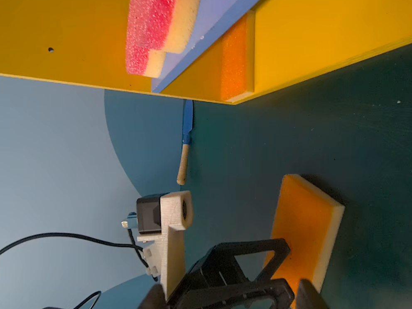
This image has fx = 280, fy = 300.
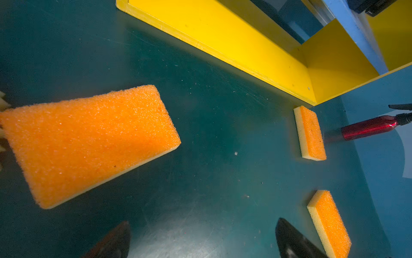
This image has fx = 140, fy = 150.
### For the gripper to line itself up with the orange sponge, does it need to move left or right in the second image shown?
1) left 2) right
1)

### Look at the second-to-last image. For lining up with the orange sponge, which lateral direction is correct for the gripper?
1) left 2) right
2)

